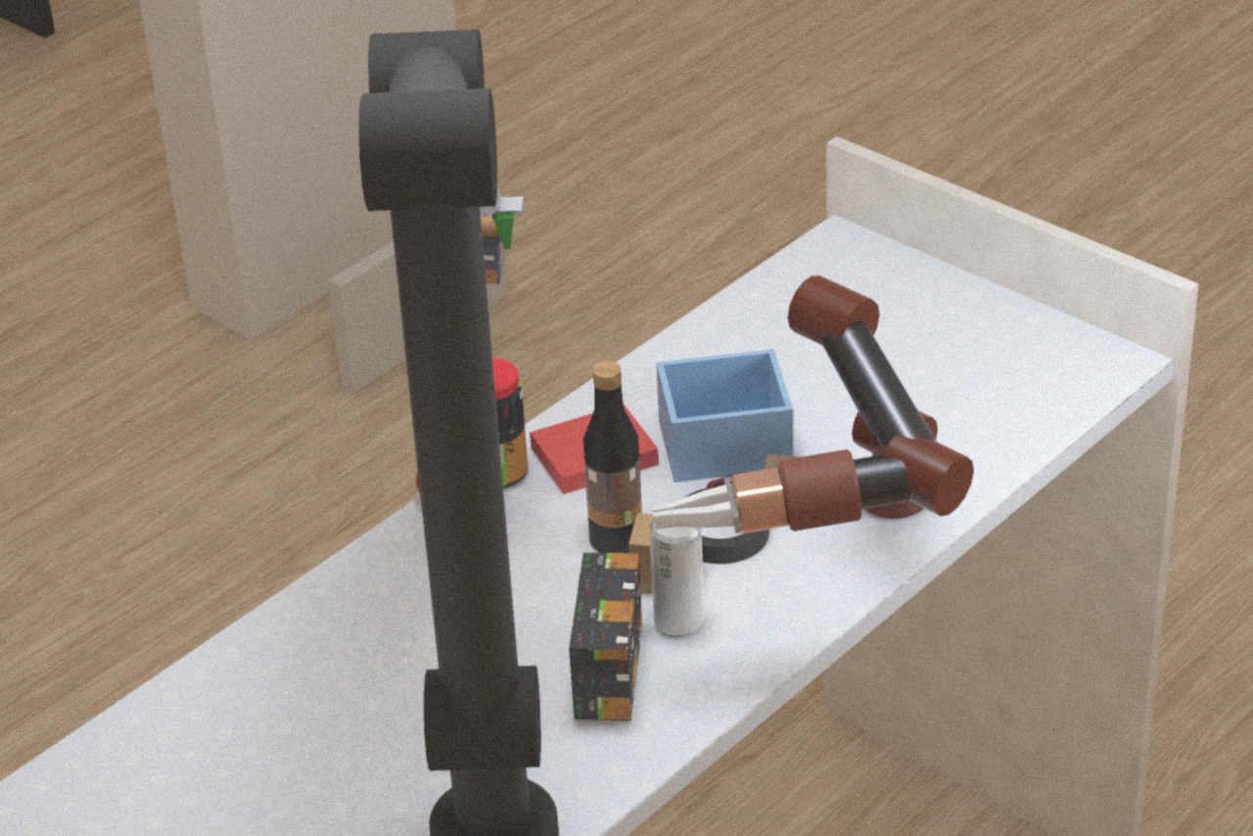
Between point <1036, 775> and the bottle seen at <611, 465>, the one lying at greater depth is point <1036, 775>.
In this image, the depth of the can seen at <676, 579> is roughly two hundred seventy-five centimetres.
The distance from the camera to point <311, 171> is four hundred seventy-five centimetres.
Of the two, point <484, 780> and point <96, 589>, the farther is point <96, 589>.
